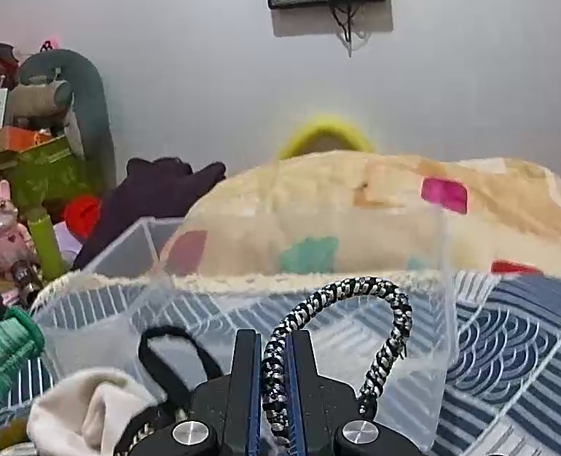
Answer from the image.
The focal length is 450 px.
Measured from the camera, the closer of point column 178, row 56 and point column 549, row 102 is point column 549, row 102.
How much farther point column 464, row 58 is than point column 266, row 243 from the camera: 0.98 m.
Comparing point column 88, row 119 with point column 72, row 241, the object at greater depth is point column 88, row 119.
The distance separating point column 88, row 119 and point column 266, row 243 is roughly 1.52 m.
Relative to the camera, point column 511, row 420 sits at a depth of 0.21 m.
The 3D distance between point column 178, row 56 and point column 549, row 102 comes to 1.37 m.
